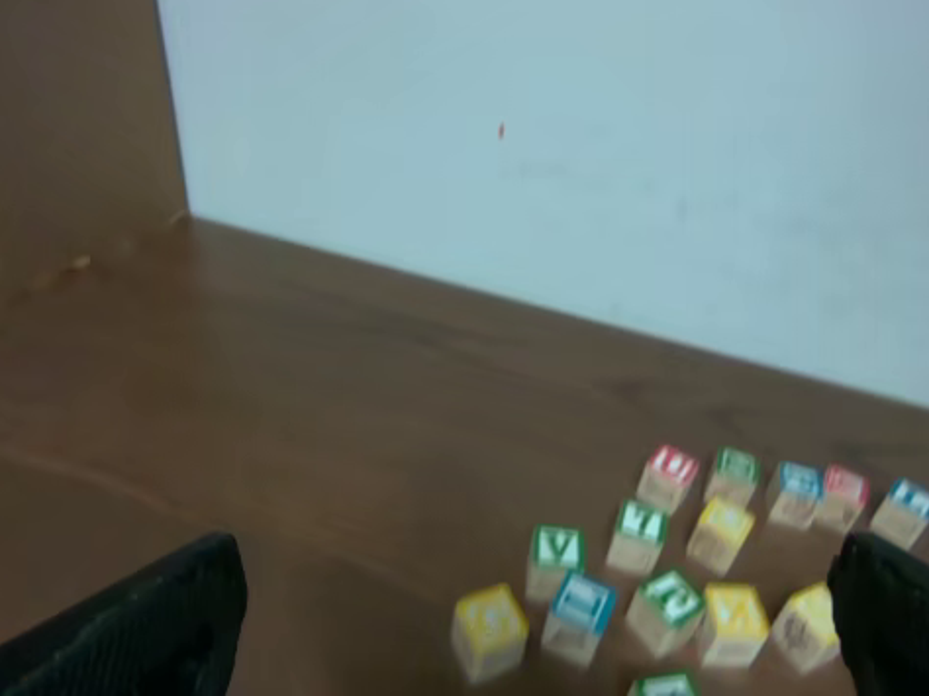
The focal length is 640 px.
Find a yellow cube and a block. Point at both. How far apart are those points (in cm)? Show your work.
Yellow cube: pixel (735, 624), depth ≈ 35.1 cm
Block: pixel (667, 608), depth ≈ 35.2 cm
Gap across the image ≈ 3.9 cm
Depth gap = 35.2 − 35.1 = 0.1 cm
Total distance = √(gap across the image² + depth gap²) = √(3.9² + 0.1²) = 3.9 cm
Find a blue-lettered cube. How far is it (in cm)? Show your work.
Pixel: (583, 604)
Edges: (561, 655), (594, 582)
Apparent size = √((594 − 561)² + (655 − 582)²) = 80 px
Physical size ≈ 4.3 cm
Distance from the camera = focal length × physical size / apparent size = 640 × 4.3 / 80 = 34.4 cm
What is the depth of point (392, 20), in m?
0.563
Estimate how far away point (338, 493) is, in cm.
42.3
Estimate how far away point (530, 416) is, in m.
0.517
